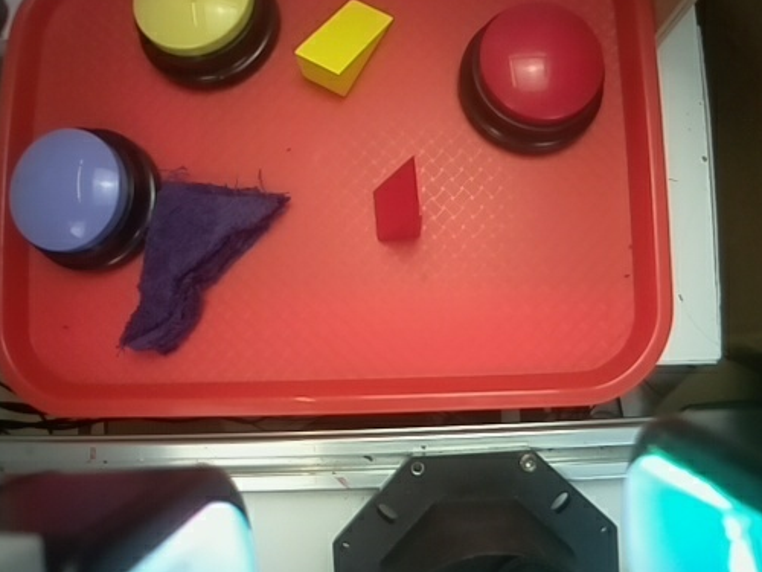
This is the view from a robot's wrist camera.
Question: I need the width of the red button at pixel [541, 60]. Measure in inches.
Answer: 2.6

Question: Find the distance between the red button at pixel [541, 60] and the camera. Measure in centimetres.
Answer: 25.4

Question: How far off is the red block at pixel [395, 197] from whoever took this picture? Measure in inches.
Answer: 10.7

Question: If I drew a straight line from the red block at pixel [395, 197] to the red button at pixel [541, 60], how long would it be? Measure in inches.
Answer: 4.1

